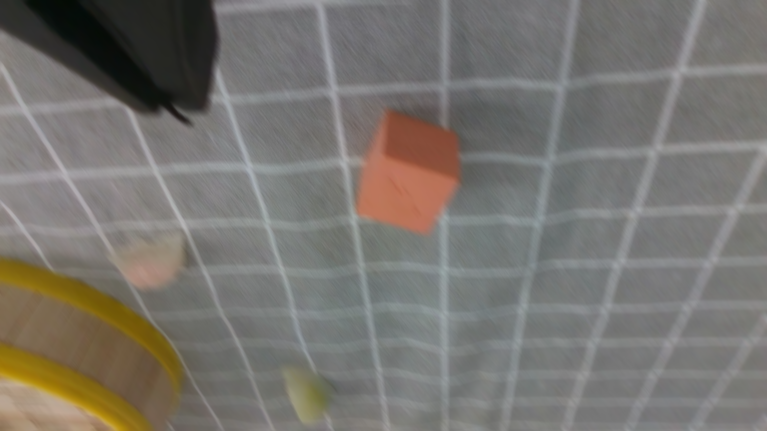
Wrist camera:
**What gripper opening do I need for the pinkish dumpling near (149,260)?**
That'd be about 30 millimeters.

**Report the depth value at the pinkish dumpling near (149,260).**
The pinkish dumpling near (149,260) sits about 320 millimeters away.

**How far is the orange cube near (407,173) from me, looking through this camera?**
I'd estimate 218 millimeters.

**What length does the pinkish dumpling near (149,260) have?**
I make the pinkish dumpling near (149,260) about 42 millimeters.

